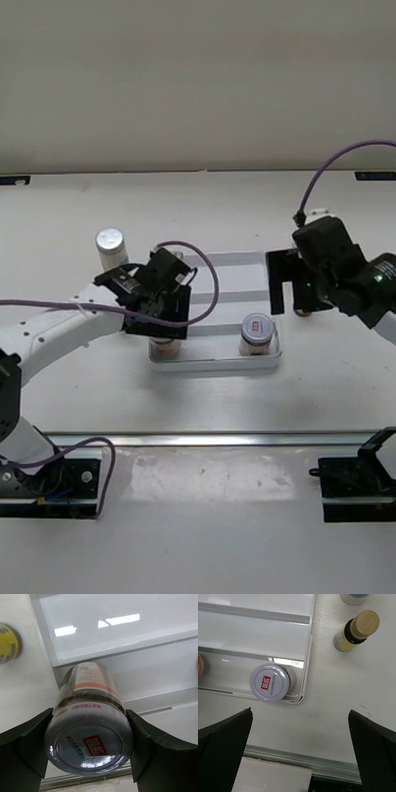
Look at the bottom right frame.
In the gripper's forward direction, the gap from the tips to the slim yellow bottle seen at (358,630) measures 9.7cm.
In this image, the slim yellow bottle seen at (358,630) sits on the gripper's right.
